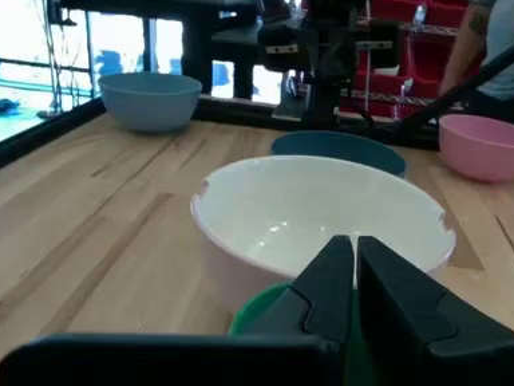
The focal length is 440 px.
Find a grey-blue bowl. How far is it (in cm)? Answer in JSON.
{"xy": [149, 98], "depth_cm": 60.8}
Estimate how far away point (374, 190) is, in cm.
37.4
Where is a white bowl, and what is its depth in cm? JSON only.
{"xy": [276, 203], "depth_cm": 37.3}
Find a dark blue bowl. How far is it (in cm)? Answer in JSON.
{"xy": [339, 145], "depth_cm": 57.9}
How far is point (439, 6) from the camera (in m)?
2.010
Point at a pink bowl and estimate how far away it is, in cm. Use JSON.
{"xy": [487, 148], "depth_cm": 59.8}
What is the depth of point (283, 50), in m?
0.598
